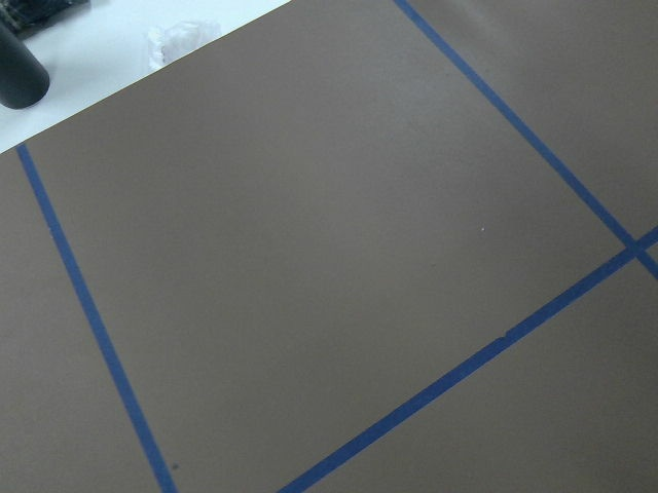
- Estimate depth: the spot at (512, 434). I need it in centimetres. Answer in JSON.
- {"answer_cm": 35.2}
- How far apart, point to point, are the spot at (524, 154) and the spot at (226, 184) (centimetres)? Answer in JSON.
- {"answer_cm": 27.2}
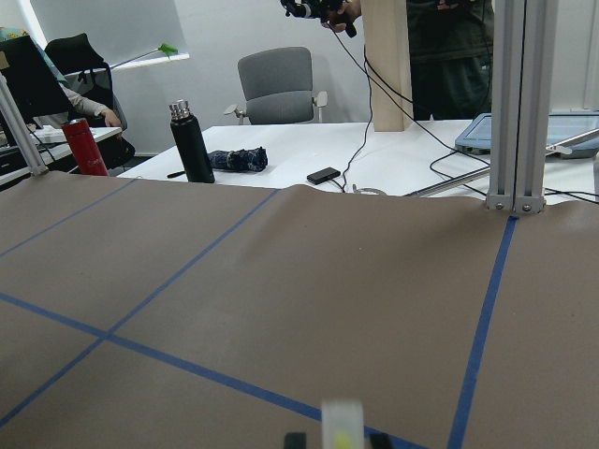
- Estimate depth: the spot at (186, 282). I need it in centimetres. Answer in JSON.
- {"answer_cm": 59.1}
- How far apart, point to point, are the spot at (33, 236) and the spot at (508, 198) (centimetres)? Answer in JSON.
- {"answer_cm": 84.1}
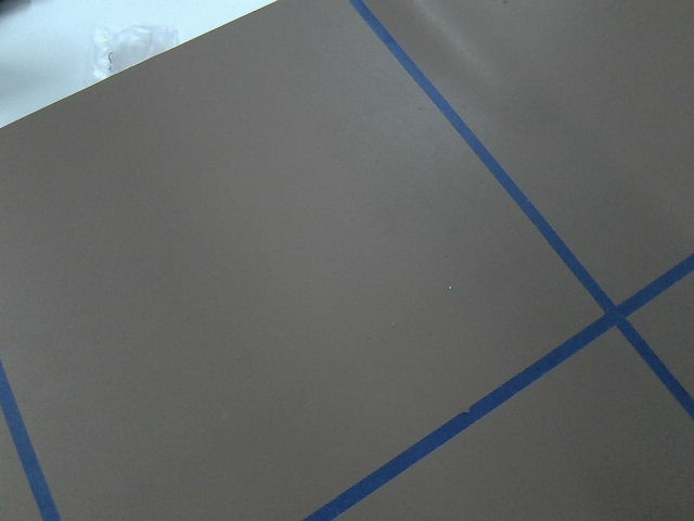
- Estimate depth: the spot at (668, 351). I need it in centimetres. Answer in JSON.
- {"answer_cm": 36.8}
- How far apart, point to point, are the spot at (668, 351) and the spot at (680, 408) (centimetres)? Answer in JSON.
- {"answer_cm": 4.1}
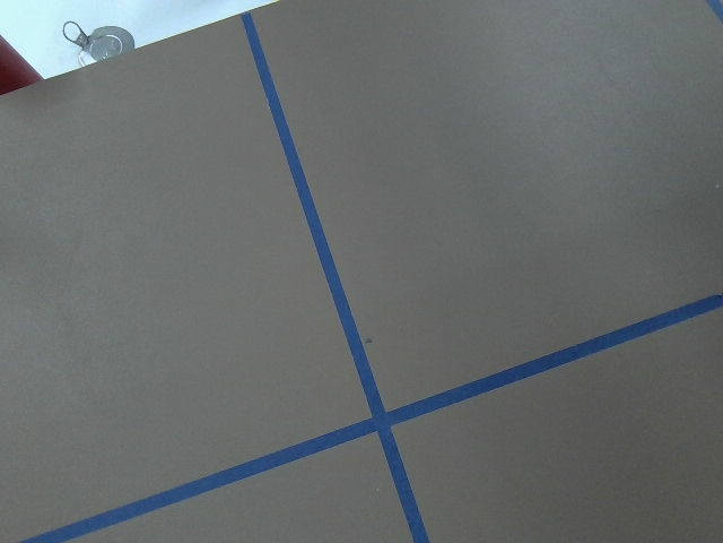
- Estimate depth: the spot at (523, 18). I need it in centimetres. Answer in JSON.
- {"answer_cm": 48.2}
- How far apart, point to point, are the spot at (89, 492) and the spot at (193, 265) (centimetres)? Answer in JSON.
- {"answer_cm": 18.6}
